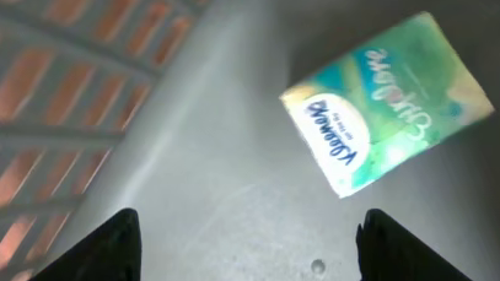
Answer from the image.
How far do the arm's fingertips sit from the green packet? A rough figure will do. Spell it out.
four inches
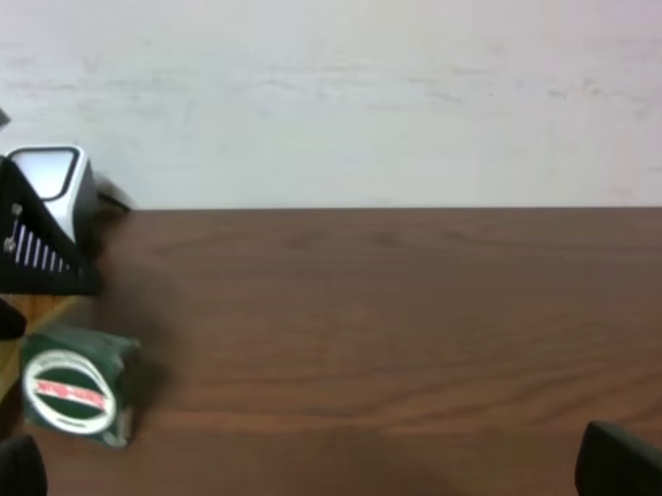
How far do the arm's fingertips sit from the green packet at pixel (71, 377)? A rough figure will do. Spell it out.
nine inches
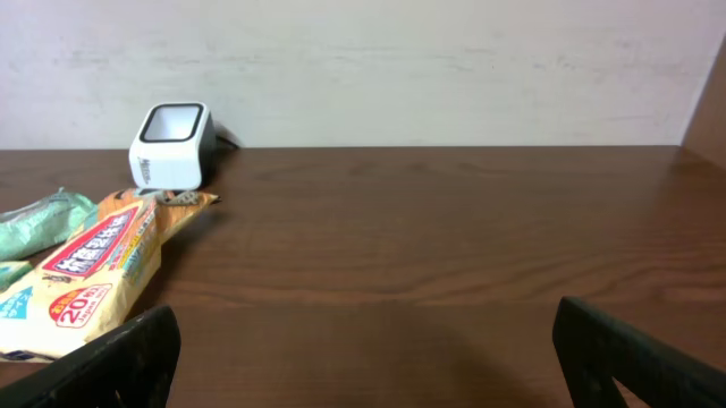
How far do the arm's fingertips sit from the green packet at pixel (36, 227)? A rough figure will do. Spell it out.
seventeen inches
